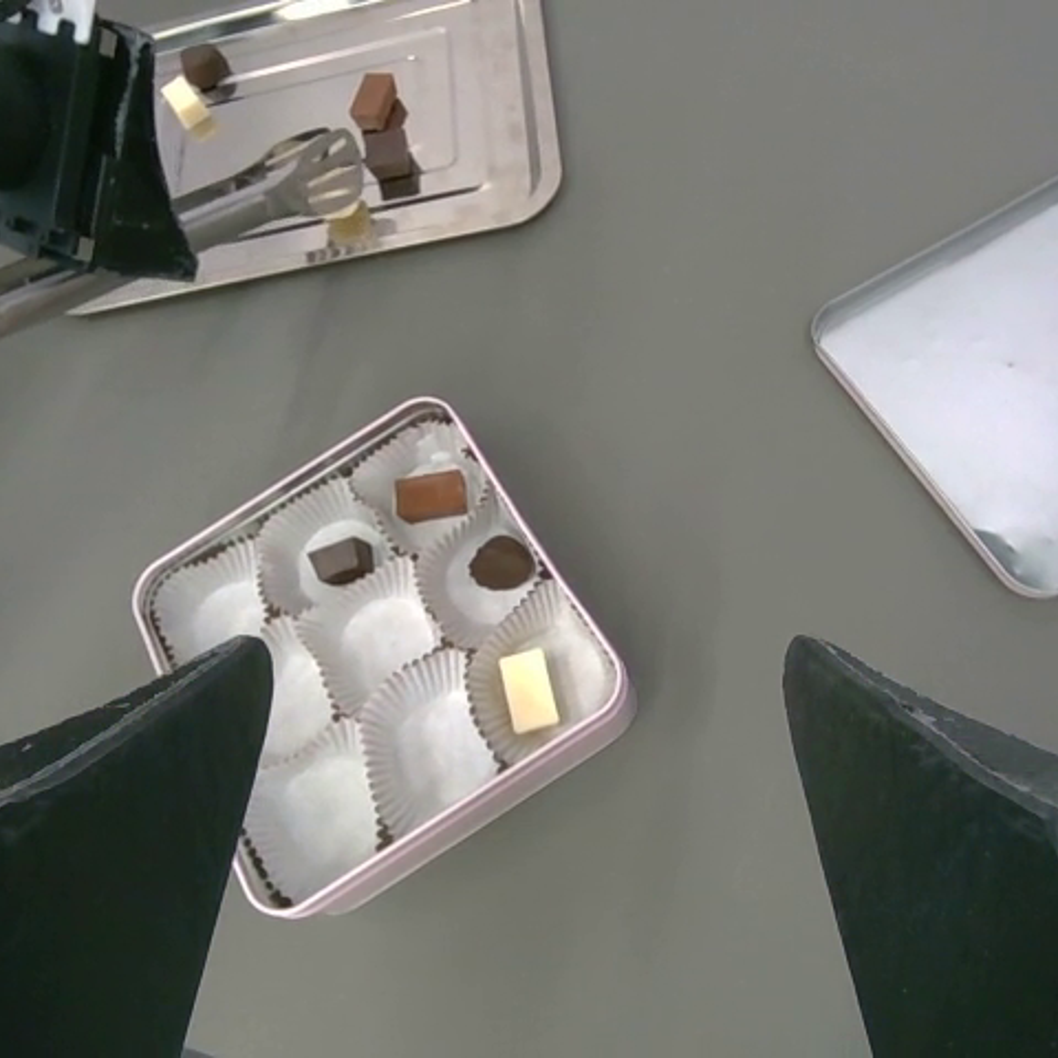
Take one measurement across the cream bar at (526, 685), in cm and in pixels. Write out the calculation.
Real size ≈ 3.6 cm
Opposite edges: (519, 653), (537, 731)
Apparent size = √((537 - 519)² + (731 - 653)²) = 80 px
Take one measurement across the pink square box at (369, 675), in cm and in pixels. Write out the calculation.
Real size ≈ 19.0 cm
Opposite edges: (256, 498), (468, 831)
Apparent size = √((468 - 256)² + (831 - 498)²) = 395 px
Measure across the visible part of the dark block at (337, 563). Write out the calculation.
Real size ≈ 2.8 cm
Opposite edges: (316, 572), (370, 552)
Apparent size = √((370 - 316)² + (572 - 552)²) = 58 px
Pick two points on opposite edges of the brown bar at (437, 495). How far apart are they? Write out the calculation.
Real size ≈ 3.5 cm
Opposite edges: (398, 502), (465, 491)
Apparent size = √((465 - 398)² + (502 - 491)²) = 68 px
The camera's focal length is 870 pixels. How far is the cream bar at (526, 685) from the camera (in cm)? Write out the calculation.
Distance = focal length × real size / apparent size = 870 × 3.6 / 80 = 39.1 cm
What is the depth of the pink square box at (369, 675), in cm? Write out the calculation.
Distance = focal length × real size / apparent size = 870 × 19.0 / 395 = 41.8 cm
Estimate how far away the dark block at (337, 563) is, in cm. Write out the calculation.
Distance = focal length × real size / apparent size = 870 × 2.8 / 58 = 42.0 cm
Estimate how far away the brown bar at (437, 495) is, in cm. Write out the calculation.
Distance = focal length × real size / apparent size = 870 × 3.5 / 68 = 44.8 cm
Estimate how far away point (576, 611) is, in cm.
40.4
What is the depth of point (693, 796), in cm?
38.4
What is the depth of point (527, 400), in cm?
47.6
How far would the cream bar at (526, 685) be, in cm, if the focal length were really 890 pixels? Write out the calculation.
Distance = focal length × real size / apparent size = 890 × 3.6 / 80 = 40.0 cm
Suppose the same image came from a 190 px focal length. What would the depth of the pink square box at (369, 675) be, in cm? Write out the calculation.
Distance = focal length × real size / apparent size = 190 × 19.0 / 395 = 9.1 cm
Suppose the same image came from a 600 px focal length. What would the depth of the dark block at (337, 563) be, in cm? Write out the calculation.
Distance = focal length × real size / apparent size = 600 × 2.8 / 58 = 29.0 cm
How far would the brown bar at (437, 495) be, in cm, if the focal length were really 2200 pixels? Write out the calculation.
Distance = focal length × real size / apparent size = 2200 × 3.5 / 68 = 113.2 cm
